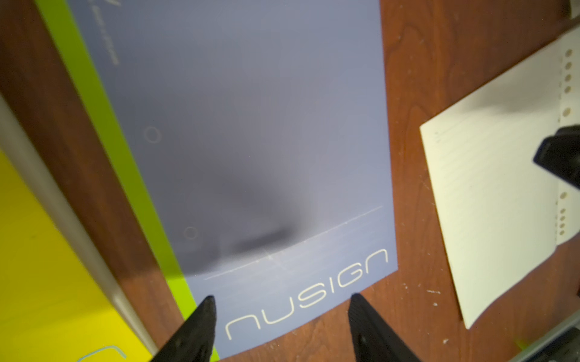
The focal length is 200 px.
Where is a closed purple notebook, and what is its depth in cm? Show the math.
Pixel: (251, 141)
Edges: (143, 181), (384, 77)
Apparent span = √((384 − 143)² + (181 − 77)²) = 262 px
True span ≈ 14.5 cm
Distance = focal length × true span / apparent span = 200 × 14.5 / 262 = 11.1 cm
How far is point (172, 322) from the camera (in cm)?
12.0
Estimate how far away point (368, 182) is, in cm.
13.8
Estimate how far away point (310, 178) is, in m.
0.125
